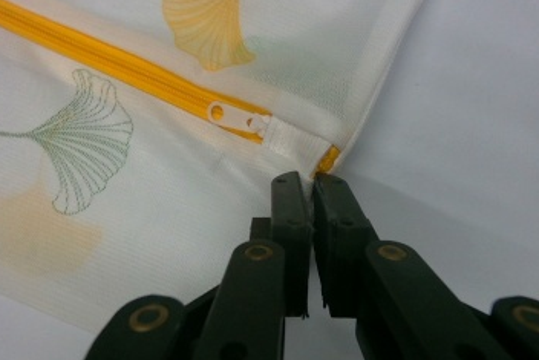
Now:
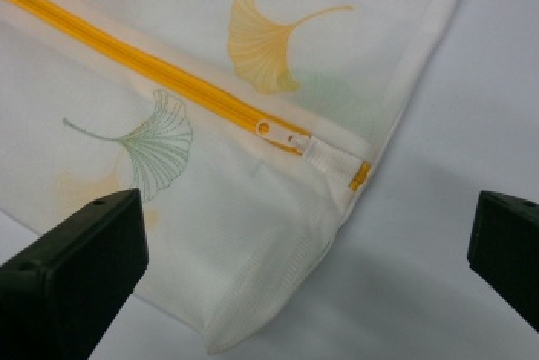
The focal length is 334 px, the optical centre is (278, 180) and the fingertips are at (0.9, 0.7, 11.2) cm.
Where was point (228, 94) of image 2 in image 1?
[168, 71]
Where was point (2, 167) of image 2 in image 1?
out of view
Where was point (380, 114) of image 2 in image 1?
[354, 85]
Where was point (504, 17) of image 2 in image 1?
out of view
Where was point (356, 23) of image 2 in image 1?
out of view
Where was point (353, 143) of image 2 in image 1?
[321, 122]
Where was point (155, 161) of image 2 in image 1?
[82, 158]
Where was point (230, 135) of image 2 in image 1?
[175, 123]
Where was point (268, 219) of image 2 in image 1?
[239, 221]
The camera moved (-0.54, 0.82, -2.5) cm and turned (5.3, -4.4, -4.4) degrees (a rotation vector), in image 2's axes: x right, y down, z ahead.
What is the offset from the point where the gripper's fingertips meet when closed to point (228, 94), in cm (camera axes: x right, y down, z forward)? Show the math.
Match in image 1: (168, 71)
Lens distortion: small
With the camera's turn undone = (168, 71) rotated by (-5.3, 4.4, 4.4) degrees = (205, 99)
Shift in x = 205 - 228 = -23 px
Pixels from centre = 205 - 278 = -73 px
Depth = (focal length * move right - pixels from centre * move ahead) / shift = (334 * (-0.54) - (-73) * (-2.5)) / (-23) = (-180.36 - 182.5) / (-23) = -362.86 / (-23) = 15.8 cm
Right of the camera = (x - centre x) * depth / focal length = (228 - 278) * 15.8 / 334 = -2.4 cm
Down from the camera = (y - centre y) * depth / focal length = (94 - 180) * 15.8 / 334 = -4.1 cm
Offset = (right, down, depth) - fingertips = (-2.4, -4.1, 15.8) - (0.9, 0.7, 11.2) = (-3.3, -4.8, 4.6) cm
Between the fingers? no
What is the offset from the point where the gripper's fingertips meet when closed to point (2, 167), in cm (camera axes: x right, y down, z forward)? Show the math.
Match in image 1: out of view, so can't triangulate
Depth by eye: about 16.7 cm
Right of the camera: about -14.0 cm
Down from the camera: about -0.6 cm
Offset = (right, down, depth) - fingertips = (-14.0, -0.6, 16.7) - (0.9, 0.7, 11.2) = (-14.9, -1.3, 5.5) cm
Between the fingers? no
